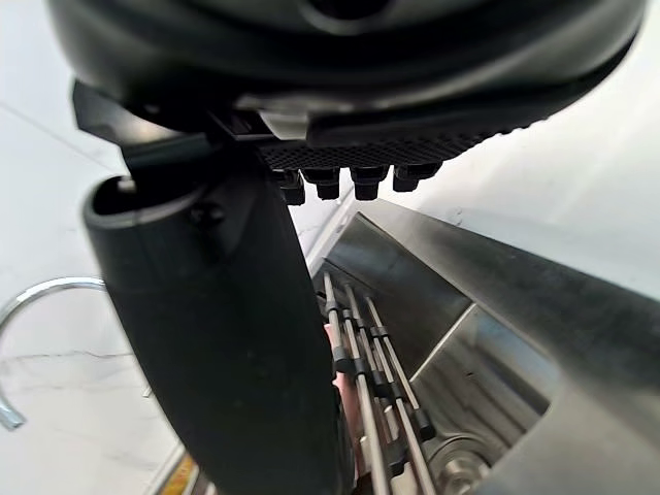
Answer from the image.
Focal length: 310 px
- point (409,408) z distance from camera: 8.4 cm
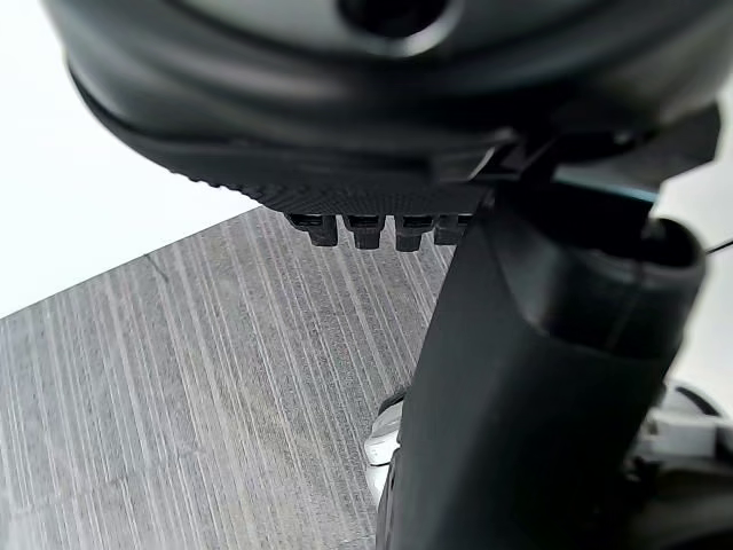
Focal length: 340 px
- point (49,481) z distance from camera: 65.3 cm
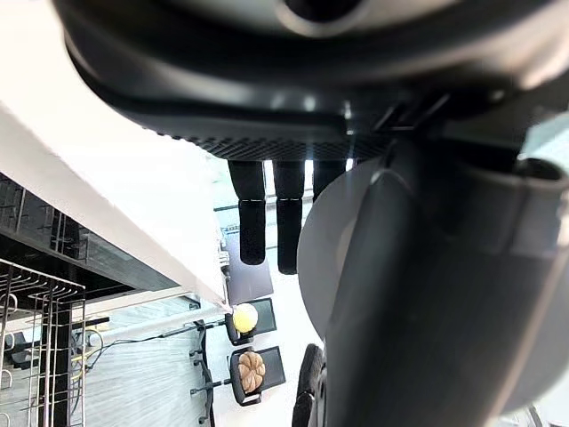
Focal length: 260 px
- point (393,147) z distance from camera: 5.6 cm
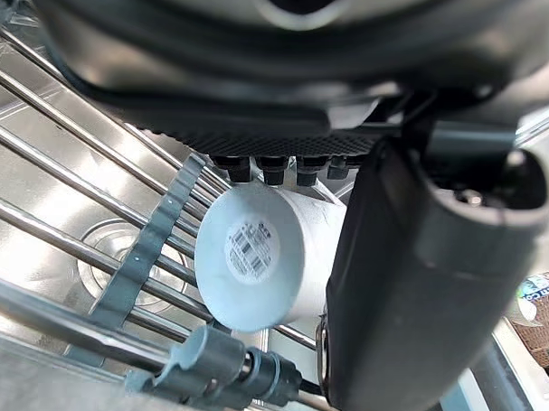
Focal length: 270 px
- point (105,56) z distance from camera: 4.6 cm
